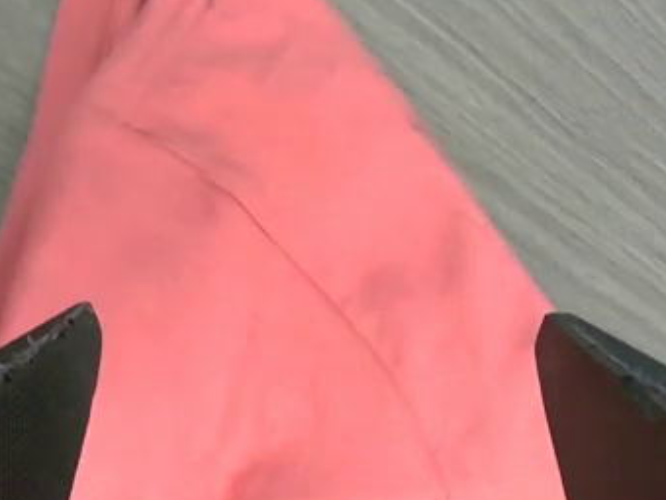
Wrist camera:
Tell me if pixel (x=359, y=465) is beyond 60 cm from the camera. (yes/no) No.
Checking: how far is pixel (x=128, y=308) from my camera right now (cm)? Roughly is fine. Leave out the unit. 27
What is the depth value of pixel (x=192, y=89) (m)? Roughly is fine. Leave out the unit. 0.27
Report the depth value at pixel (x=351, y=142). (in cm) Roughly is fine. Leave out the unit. 29
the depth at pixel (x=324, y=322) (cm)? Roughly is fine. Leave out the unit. 30
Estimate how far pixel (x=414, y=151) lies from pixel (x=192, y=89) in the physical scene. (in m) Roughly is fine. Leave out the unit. 0.09
